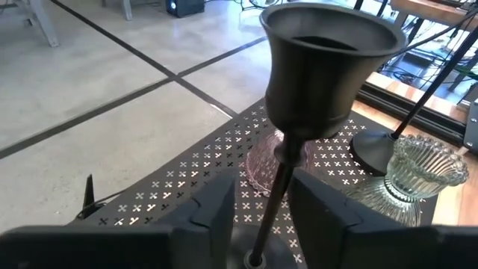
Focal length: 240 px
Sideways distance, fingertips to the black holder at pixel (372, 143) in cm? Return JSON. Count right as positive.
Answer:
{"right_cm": 13.8}
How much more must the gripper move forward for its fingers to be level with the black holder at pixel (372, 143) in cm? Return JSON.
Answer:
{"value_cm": 15.7}
